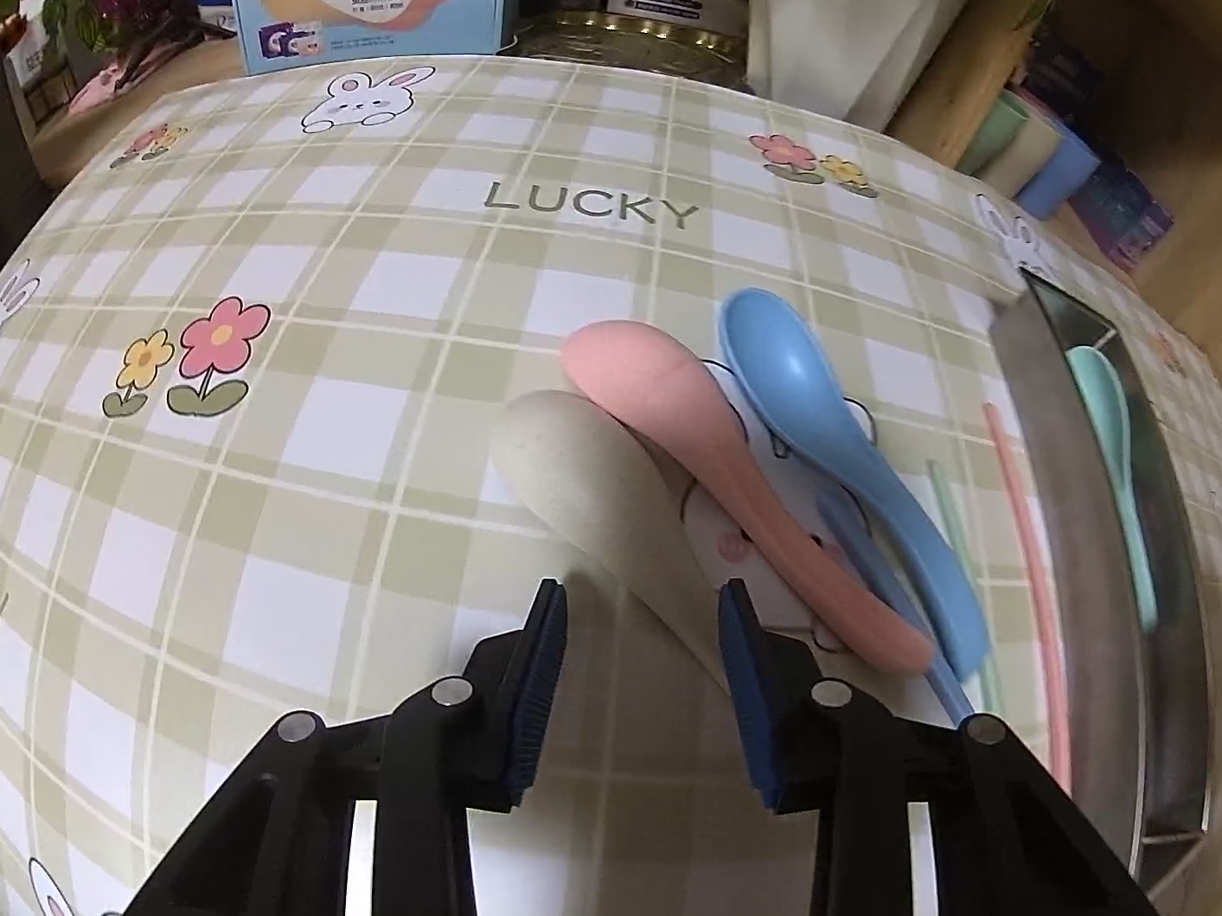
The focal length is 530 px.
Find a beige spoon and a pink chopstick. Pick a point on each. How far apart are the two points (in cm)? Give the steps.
Beige spoon: at (573, 464), depth ~ 13.7 cm
Pink chopstick: at (1049, 643), depth ~ 15.0 cm
Offset in the image plane ~ 18.7 cm
Depth offset = 15.0 - 13.7 = 1.3 cm
Distance = sqrt(offset in the image plane**2 + depth offset**2) = sqrt(18.7**2 + 1.3**2) = 18.7 cm
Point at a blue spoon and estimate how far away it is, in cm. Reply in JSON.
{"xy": [780, 366], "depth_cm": 16.4}
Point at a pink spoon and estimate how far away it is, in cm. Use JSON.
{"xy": [641, 374], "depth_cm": 15.0}
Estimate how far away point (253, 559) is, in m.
0.119
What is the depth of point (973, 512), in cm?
17.2
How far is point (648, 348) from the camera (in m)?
0.154
